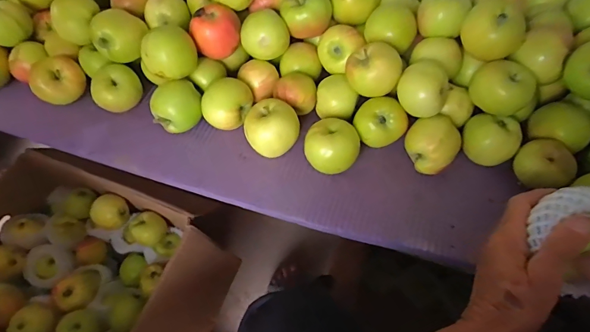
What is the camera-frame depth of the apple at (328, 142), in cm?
45.7
